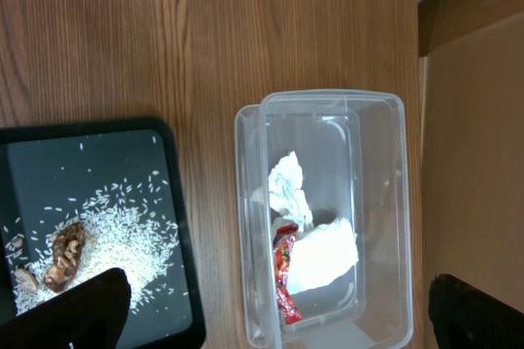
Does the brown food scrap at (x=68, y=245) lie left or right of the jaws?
left

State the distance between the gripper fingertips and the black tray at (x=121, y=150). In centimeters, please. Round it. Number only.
32

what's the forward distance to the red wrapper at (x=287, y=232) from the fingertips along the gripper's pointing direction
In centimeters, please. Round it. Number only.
24

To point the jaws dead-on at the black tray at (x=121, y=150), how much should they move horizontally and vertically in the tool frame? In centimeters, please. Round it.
left: 18; down: 6

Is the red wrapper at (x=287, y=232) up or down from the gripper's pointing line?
down

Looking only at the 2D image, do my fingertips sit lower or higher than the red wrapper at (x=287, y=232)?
lower

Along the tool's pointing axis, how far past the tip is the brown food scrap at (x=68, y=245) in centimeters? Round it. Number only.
18

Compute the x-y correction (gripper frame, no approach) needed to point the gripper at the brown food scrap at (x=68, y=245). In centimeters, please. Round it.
left: 22; down: 13

